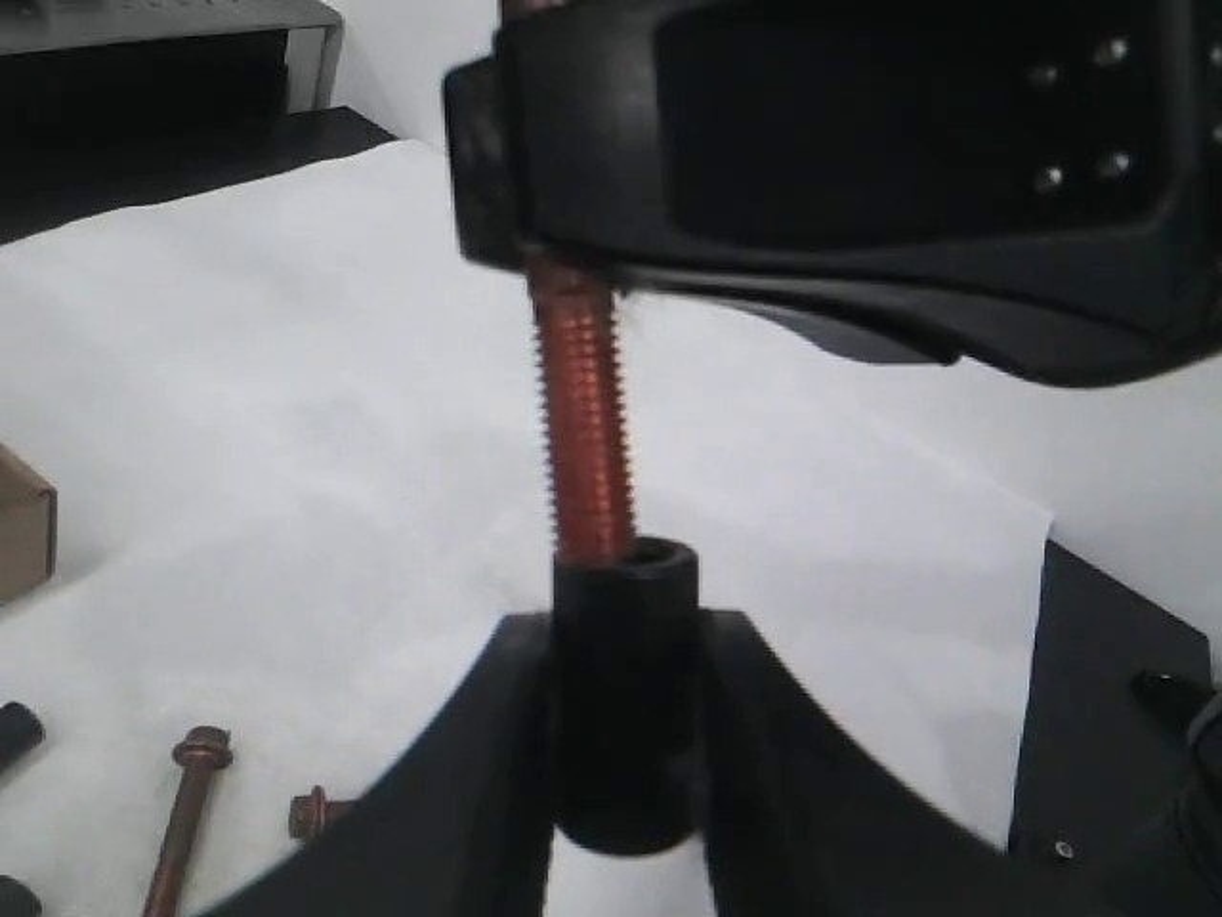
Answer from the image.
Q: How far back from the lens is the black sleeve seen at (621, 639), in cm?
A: ~10.3 cm
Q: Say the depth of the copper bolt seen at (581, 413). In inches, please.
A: ~4.1 in
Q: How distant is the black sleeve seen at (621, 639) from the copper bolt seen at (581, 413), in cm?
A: ~2.5 cm
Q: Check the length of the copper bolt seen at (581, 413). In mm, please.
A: ~34 mm
